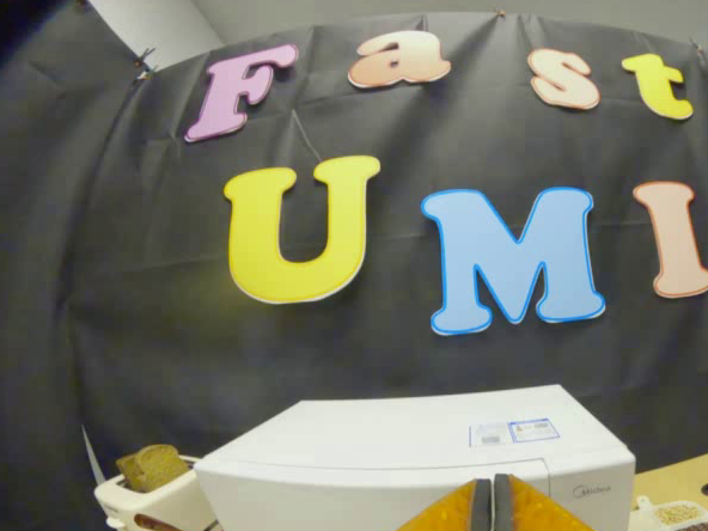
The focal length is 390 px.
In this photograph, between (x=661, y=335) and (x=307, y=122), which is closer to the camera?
(x=661, y=335)

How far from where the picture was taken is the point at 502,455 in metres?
0.278

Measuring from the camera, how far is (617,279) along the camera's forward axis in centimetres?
64.5

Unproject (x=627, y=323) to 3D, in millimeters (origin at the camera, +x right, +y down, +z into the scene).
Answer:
(543, 126, 615)

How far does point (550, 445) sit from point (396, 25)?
125.5 cm

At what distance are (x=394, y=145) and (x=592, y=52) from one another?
706mm

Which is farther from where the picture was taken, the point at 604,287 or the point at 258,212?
the point at 258,212

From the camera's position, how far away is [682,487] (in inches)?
14.45

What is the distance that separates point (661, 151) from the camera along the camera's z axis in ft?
2.275

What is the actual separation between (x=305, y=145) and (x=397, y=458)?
0.783 m

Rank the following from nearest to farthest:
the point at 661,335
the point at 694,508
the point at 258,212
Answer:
the point at 694,508, the point at 661,335, the point at 258,212

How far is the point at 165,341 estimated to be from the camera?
2.647ft

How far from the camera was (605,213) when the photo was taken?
68.8cm

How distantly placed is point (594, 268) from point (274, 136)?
32.27 inches

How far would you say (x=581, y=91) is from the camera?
76.9 centimetres

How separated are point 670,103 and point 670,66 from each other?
22.8cm

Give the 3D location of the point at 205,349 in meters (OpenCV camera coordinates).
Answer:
(-0.344, 0.193, 0.793)

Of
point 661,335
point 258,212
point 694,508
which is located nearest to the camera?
point 694,508

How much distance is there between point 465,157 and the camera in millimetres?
786

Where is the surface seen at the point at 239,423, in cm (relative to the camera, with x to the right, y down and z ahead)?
(-27.7, 37.1, 75.5)

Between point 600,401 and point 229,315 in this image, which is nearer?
point 600,401

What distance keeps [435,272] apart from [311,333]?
0.944 feet

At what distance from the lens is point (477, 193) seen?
29.75 inches
